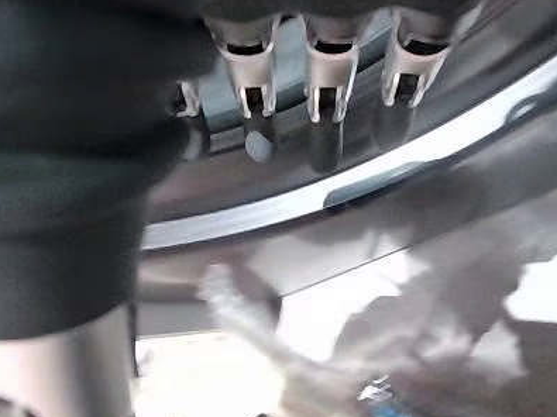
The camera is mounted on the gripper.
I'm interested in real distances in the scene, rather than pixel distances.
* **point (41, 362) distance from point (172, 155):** 0.035 m
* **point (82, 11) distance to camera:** 0.045 m
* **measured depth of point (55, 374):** 0.061 m
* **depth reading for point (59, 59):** 0.045 m
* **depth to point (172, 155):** 0.060 m
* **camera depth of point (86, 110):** 0.049 m
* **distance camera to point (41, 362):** 0.060 m
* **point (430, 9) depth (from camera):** 0.077 m
